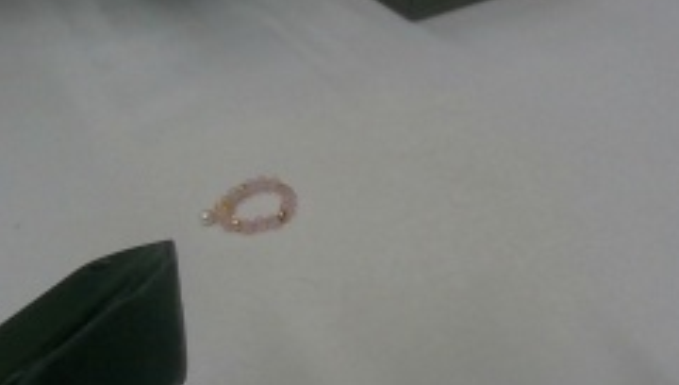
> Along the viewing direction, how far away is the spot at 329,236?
~21.3cm
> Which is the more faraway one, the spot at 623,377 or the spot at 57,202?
The spot at 57,202
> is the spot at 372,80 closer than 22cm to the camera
No
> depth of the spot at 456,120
~26.1cm
